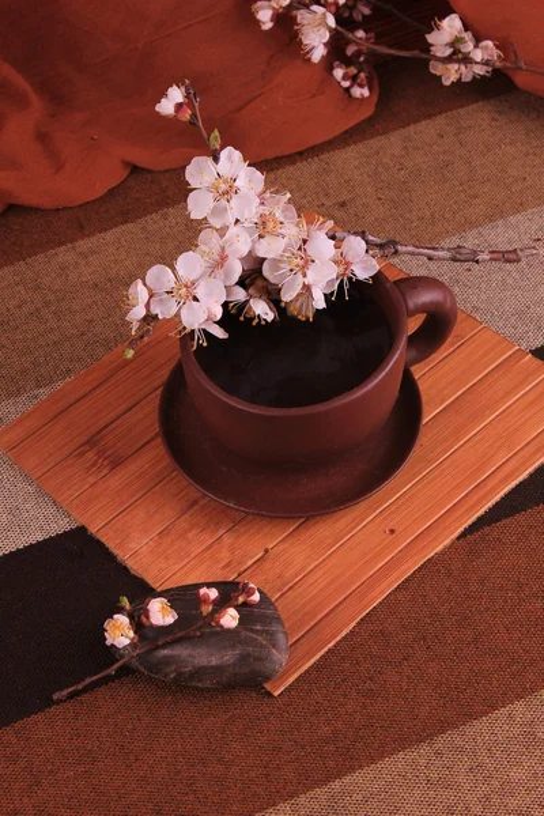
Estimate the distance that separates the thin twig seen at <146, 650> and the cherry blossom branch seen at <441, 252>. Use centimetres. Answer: 22.7 cm
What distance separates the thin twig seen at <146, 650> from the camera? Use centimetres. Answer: 70.9 cm
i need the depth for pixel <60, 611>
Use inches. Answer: 29.9 in
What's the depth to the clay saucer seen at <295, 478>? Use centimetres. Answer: 73.4 cm
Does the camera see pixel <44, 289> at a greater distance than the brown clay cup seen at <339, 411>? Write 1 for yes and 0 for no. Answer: 1
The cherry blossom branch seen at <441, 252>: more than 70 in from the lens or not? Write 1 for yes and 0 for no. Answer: 0
